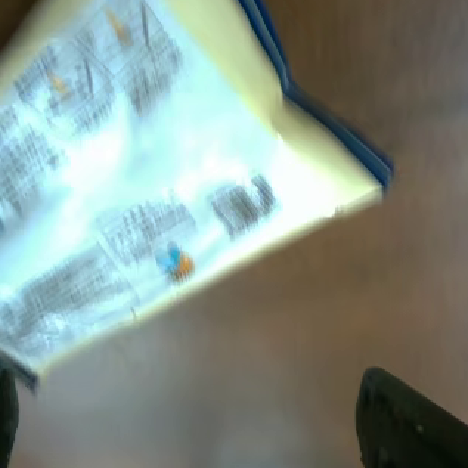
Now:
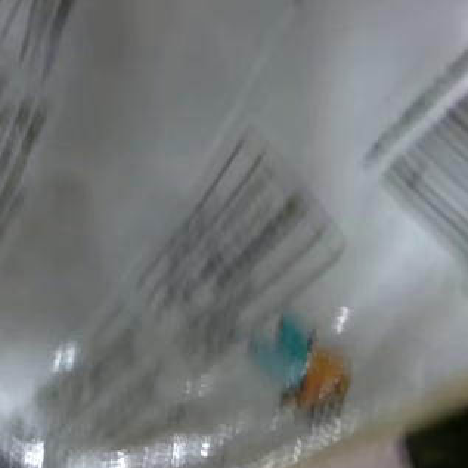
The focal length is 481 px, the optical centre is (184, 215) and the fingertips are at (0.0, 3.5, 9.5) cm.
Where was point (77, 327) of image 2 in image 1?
[61, 255]
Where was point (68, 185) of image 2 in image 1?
[71, 191]
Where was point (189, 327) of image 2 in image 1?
[127, 250]
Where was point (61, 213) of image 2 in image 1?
[63, 203]
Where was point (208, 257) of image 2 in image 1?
[139, 222]
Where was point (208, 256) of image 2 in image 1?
[140, 222]
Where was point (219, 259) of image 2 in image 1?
[144, 223]
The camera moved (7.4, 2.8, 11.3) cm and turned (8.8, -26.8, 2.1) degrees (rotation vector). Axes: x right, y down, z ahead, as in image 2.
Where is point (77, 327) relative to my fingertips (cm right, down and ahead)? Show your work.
Match in image 1: (61, 255)
Lens distortion: small
Corrected for the turn = (61, 255) rotated by (-8.8, 26.8, -2.1) degrees = (293, 332)
Disparity in x = 293 - 77 = 216 px
Pixels from centre = 293 - 184 = 109 px
Depth = (focal length * move right - pixels from centre * move ahead) / disparity = (481 * 7.4 - 109 * 11.3) / 216 = (3559.4 - 1231.7) / 216 = 2327.7 / 216 = 10.8 cm
Right of the camera = (x - centre x) * depth / focal length = (77 - 184) * 10.8 / 481 = -2.4 cm
Down from the camera = (y - centre y) * depth / focal length = (327 - 215) * 10.8 / 481 = 2.5 cm
Offset = (right, down, depth) - fingertips = (-2.4, 2.5, 10.8) - (0.0, 3.5, 9.5) = (-2.4, -1.0, 1.3) cm
Between the fingers? no
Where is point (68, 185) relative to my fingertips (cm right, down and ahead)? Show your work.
Match in image 1: (71, 191)
Lens distortion: small
Corrected for the turn = (71, 191) rotated by (-8.8, 26.8, -2.1) degrees = (301, 266)
Disparity in x = 301 - 68 = 233 px
Pixels from centre = 301 - 184 = 117 px
Depth = (focal length * move right - pixels from centre * move ahead) / disparity = (481 * 7.4 - 117 * 11.3) / 233 = (3559.4 - 1322.1) / 233 = 2237.3 / 233 = 9.6 cm
Right of the camera = (x - centre x) * depth / focal length = (68 - 184) * 9.6 / 481 = -2.3 cm
Down from the camera = (y - centre y) * depth / focal length = (185 - 215) * 9.6 / 481 = -0.6 cm
Offset = (right, down, depth) - fingertips = (-2.3, -0.6, 9.6) - (0.0, 3.5, 9.5) = (-2.3, -4.1, 0.1) cm
Between the fingers? no
